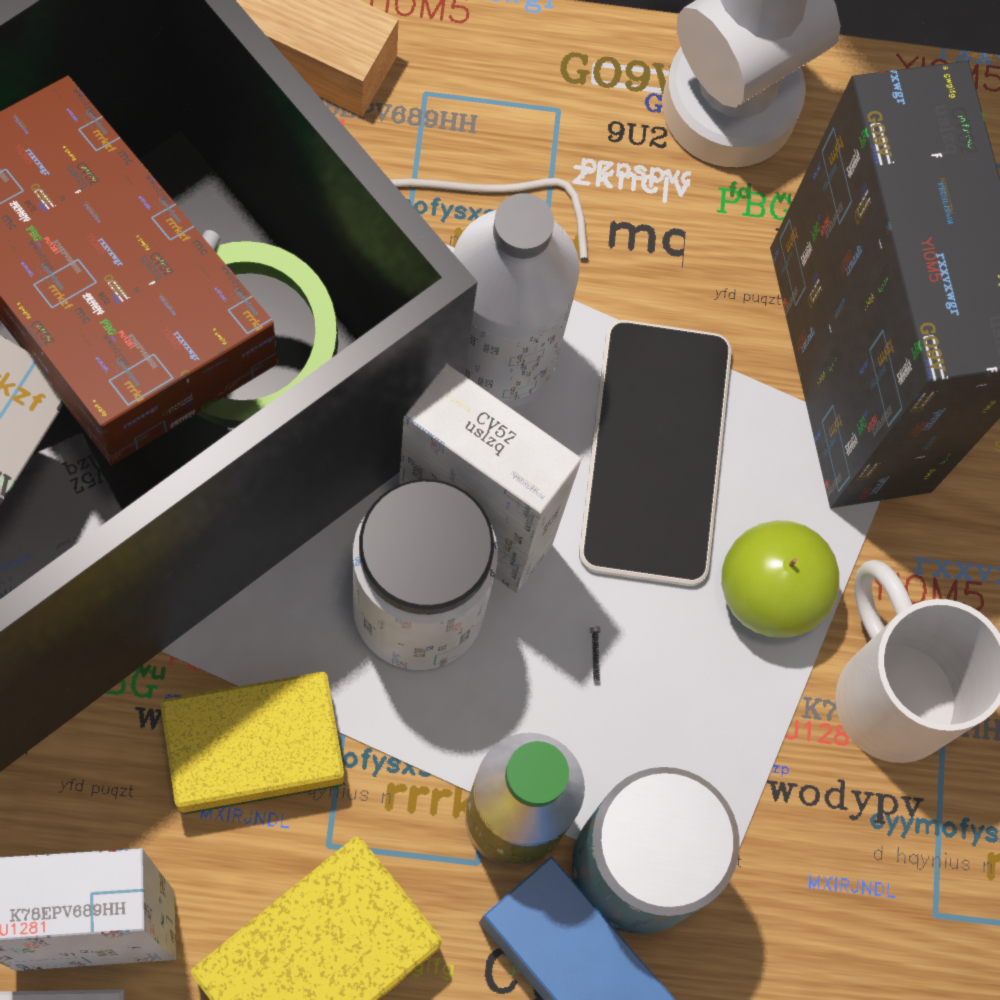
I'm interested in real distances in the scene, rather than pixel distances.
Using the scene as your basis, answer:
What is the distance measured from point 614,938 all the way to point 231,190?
19.31 inches

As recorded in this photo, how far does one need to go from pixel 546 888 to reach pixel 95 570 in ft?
0.999

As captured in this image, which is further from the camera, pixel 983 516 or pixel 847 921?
pixel 983 516

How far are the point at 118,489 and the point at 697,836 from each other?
0.386 meters

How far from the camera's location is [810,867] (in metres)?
1.141

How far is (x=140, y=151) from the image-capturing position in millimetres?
1225

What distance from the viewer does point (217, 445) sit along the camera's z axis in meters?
0.956

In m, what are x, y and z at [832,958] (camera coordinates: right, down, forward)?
(0.181, 0.250, 1.127)

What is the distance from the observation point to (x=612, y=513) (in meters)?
1.182

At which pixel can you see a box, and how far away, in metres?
(114, 279), 0.984 metres

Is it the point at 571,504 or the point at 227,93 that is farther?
the point at 571,504

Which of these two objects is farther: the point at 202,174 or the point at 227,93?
the point at 202,174

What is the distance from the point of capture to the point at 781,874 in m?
1.139

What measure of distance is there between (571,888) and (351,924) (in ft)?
0.383

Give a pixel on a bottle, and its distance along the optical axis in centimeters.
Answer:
(523, 799), 98.8 centimeters

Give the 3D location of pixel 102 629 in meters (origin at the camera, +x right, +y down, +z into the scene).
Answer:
(-0.199, 0.065, 1.034)

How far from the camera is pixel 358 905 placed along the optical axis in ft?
3.540

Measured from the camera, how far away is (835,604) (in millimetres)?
1184

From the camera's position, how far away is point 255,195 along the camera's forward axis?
1.188 meters
